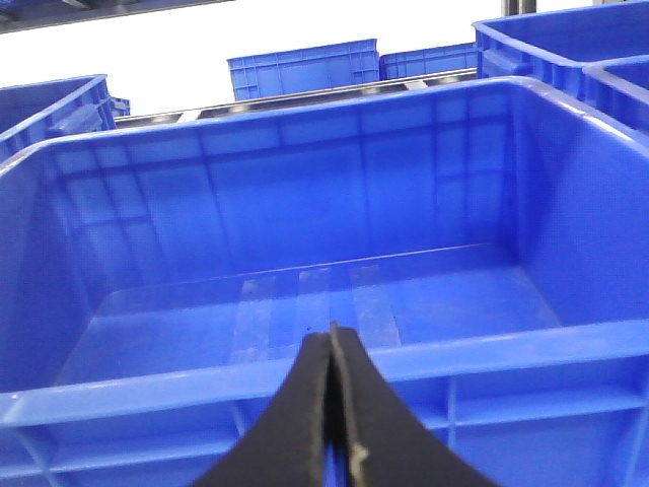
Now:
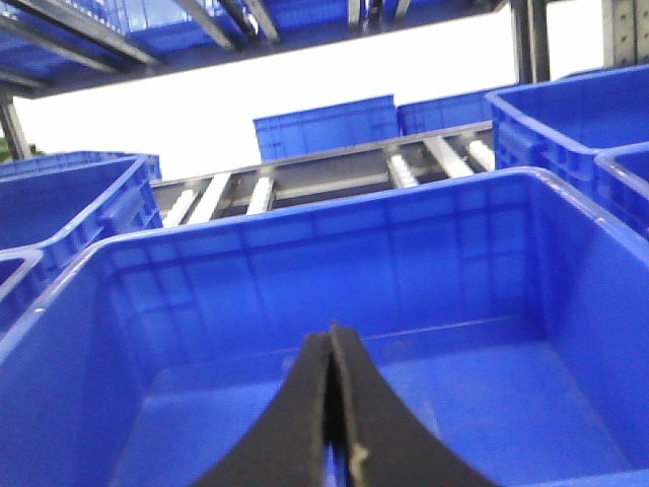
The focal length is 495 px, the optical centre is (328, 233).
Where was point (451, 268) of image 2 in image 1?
[425, 188]
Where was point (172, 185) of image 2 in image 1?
[139, 120]
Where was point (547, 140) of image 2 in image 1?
[532, 61]
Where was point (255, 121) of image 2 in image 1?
[229, 61]
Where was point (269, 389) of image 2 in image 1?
[227, 308]
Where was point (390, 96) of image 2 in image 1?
[373, 41]
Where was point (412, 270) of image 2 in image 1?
[383, 189]
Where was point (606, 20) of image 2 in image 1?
out of view
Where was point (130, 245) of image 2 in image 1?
[76, 147]
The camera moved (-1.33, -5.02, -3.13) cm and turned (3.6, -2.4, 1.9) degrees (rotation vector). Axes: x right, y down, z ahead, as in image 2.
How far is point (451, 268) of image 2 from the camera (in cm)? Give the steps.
Match in image 1: (425, 188)
Lens distortion: small
Without the rotation = (425, 188) rotated by (-3.6, 2.4, -1.9) degrees = (445, 215)
Disparity in y = 215 - 268 = -53 px
Pixels from centre = 215 - 233 = -18 px
Depth = (focal length * move down - pixels from centre * move ahead) / disparity = (495 * (-5.02) - (-18) * (-3.13)) / (-53) = (-2484.9 - 56.34) / (-53) = -2541.24 / (-53) = 47.9 cm
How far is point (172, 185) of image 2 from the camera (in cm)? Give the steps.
Match in image 1: (139, 120)
Lens distortion: small
Without the rotation = (139, 120) rotated by (-3.6, 2.4, -1.9) degrees = (161, 160)
Disparity in y = 160 - 185 = -25 px
Pixels from centre = 160 - 233 = -73 px
Depth = (focal length * move down - pixels from centre * move ahead) / disparity = (495 * (-5.02) - (-73) * (-3.13)) / (-25) = (-2484.9 - 228.49) / (-25) = -2713.39 / (-25) = 108.5 cm
